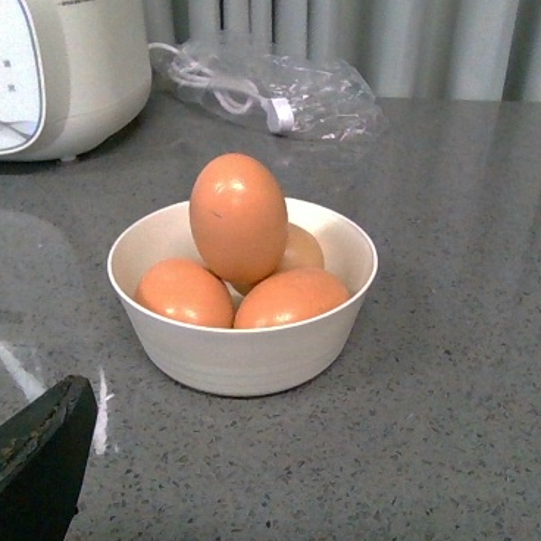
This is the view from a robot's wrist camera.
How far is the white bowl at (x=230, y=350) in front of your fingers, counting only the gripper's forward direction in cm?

9.9 centimeters

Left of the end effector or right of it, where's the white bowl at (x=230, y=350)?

Left

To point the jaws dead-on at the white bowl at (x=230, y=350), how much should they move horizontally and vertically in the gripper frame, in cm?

2.5 centimeters to the left, 6.9 centimeters down

